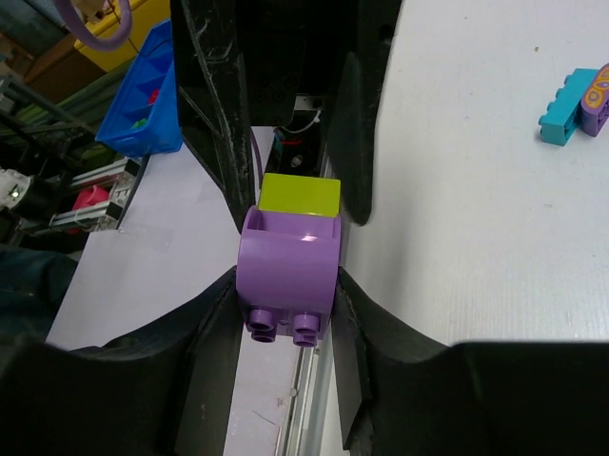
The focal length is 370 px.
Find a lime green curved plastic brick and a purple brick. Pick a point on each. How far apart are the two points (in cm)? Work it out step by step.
Lime green curved plastic brick: at (286, 194), depth ≈ 14.7 cm
Purple brick: at (288, 251), depth ≈ 12.0 cm
Difference across the image ≈ 2.1 cm
Depth difference = 14.7 - 12.0 = 2.7 cm
Total distance = √(difference across the image² + depth difference²) = √(2.1² + 2.7²) = 3.4 cm
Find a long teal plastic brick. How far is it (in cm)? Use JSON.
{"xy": [559, 123], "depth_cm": 33.3}
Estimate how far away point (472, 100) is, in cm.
43.3
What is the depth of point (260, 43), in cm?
17.3
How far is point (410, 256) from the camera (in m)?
0.39
